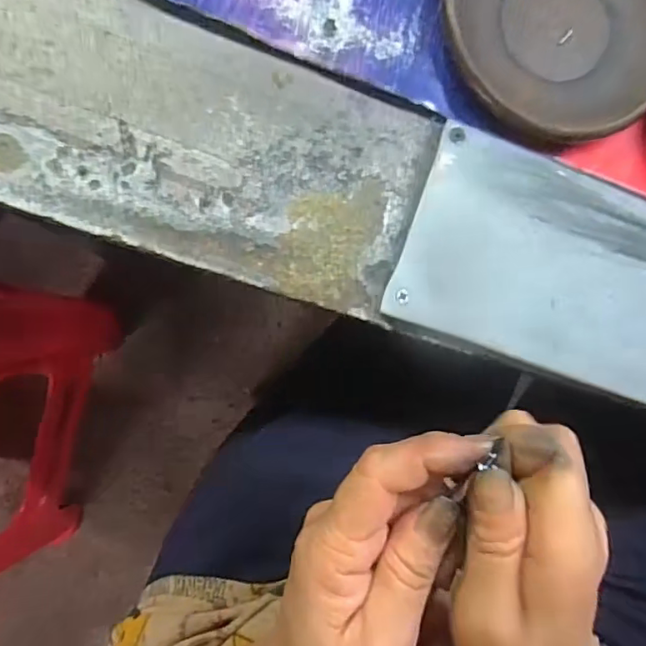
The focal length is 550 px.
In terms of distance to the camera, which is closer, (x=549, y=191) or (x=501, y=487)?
(x=501, y=487)

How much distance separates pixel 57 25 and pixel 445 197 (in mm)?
182

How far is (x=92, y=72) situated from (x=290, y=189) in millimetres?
97

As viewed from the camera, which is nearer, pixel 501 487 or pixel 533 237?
pixel 501 487

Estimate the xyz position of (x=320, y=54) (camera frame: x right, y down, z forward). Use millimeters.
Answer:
(1, -120, 255)

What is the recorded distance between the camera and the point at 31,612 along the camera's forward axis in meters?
0.88

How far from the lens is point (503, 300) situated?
0.26 metres

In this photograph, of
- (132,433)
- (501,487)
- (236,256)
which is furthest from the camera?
(132,433)

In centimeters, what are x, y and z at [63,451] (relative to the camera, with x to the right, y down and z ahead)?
(-34.8, 17.7, 77.1)

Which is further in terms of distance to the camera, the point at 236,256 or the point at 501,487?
the point at 236,256

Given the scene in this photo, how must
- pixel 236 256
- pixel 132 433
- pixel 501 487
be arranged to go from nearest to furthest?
1. pixel 501 487
2. pixel 236 256
3. pixel 132 433

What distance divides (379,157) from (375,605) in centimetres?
19.0

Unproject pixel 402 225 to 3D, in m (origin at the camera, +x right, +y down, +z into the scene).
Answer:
(0.038, -0.045, 0.258)

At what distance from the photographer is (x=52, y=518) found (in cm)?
73.9

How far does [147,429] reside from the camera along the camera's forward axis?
2.958ft

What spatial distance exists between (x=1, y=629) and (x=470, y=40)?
1028 mm

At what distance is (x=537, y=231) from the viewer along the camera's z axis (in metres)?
0.26

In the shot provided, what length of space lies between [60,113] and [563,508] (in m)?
0.25

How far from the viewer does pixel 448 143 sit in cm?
25.6

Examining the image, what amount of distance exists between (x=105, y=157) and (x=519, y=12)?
0.20m

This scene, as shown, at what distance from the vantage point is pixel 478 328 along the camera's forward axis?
0.831 ft

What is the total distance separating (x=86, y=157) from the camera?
246mm

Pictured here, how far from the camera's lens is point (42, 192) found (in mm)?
244
